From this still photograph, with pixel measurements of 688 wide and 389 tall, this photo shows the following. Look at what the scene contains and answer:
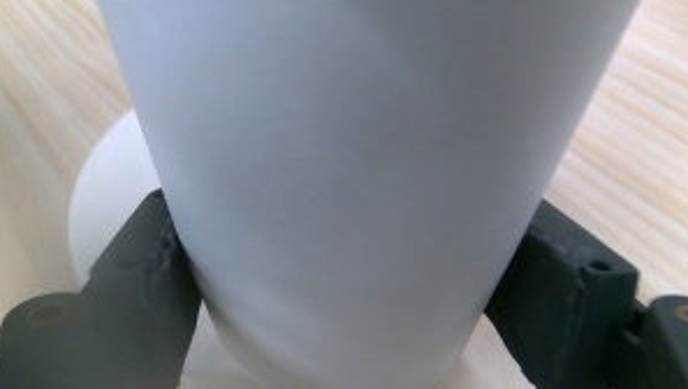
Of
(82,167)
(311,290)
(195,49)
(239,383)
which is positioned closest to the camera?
(195,49)

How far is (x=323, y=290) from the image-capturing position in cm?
6.4

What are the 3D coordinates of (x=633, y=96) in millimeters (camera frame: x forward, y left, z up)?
(183, -99, 34)

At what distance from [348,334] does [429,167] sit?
0.033 meters

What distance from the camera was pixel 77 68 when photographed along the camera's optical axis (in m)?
0.182

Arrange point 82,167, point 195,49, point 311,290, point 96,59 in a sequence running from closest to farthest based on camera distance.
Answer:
point 195,49 → point 311,290 → point 82,167 → point 96,59

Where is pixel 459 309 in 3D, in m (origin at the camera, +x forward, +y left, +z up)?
(0.076, -0.017, -0.017)

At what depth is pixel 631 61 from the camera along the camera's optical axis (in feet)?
0.633

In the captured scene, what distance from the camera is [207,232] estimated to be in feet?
0.208

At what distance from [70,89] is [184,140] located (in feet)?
0.502

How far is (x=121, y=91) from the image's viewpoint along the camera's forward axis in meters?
0.176

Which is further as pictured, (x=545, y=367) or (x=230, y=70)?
(x=545, y=367)

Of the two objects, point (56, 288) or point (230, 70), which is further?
point (56, 288)

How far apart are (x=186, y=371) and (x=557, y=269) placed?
87 millimetres

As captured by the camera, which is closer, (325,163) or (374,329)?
(325,163)

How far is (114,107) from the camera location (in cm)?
17.2

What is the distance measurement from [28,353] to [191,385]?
0.234 ft

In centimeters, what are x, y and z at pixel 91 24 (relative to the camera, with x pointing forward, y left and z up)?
(19.7, 10.4, 7.0)

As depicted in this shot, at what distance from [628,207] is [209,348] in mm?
126

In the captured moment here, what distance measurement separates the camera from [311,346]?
76 millimetres

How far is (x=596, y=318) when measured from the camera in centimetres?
7.3

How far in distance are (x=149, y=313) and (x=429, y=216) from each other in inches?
1.60

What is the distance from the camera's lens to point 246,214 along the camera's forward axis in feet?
0.185
